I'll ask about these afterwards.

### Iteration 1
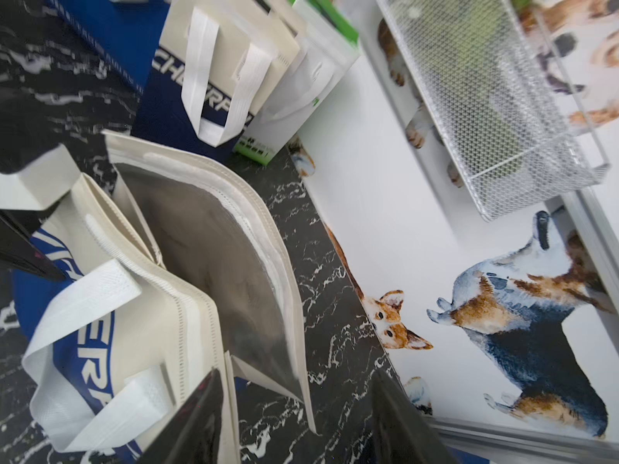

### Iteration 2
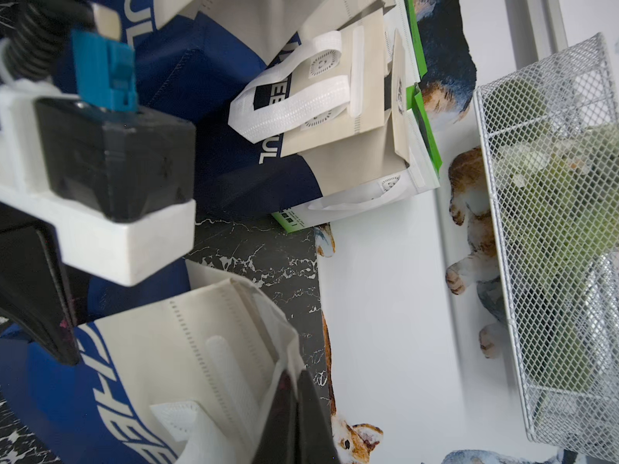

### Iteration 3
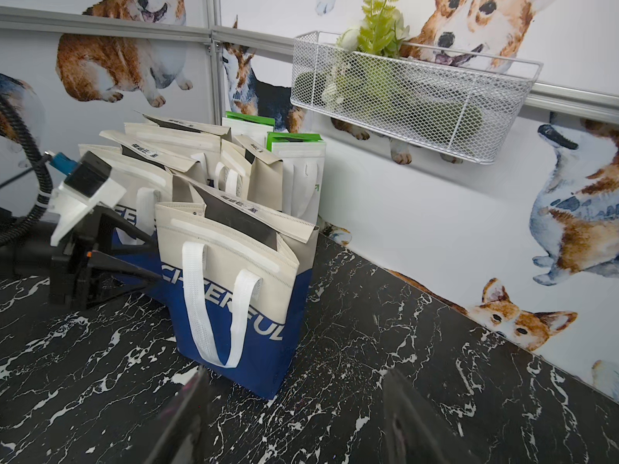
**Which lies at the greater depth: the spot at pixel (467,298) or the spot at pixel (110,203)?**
spot at pixel (467,298)

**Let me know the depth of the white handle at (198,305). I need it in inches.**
11.8

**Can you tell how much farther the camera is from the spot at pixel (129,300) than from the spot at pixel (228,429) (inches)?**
5.3

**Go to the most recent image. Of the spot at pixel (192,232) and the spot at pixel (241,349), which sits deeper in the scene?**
spot at pixel (241,349)

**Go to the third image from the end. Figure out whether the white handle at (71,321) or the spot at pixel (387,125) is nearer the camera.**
white handle at (71,321)

